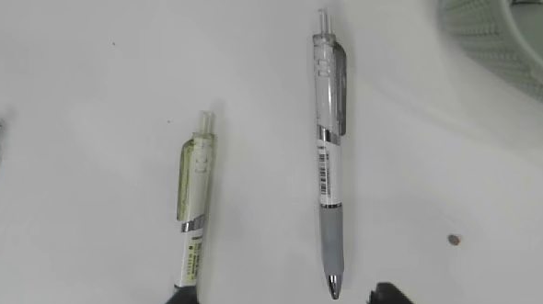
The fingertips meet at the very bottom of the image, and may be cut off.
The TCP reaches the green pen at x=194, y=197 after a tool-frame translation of 0.043 m left, 0.020 m down and 0.114 m forward.
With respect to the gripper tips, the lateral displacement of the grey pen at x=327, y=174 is 0.025 m right.
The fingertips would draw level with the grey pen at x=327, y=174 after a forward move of 0.114 m.
